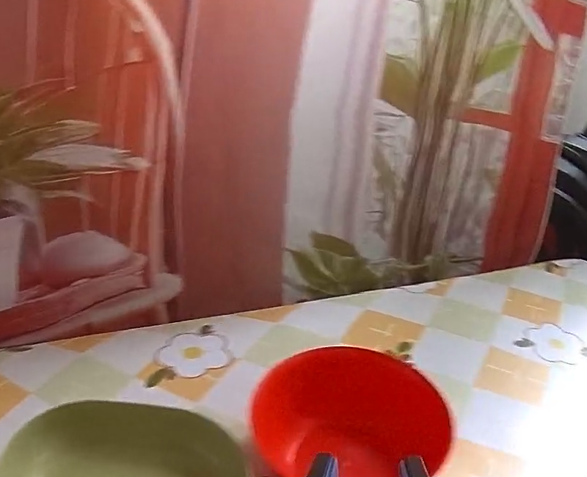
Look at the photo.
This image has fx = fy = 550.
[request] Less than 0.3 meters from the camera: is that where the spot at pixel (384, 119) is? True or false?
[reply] False
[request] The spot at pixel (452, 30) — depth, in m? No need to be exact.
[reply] It's roughly 0.54 meters from the lens.
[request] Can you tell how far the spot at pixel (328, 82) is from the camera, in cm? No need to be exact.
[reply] Maybe 52 centimeters.
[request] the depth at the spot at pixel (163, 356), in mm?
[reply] It's about 406 millimeters away.
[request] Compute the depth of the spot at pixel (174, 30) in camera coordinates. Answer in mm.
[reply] The depth is 421 millimeters.
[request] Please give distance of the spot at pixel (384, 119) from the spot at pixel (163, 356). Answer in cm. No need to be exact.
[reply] Looks like 33 centimeters.
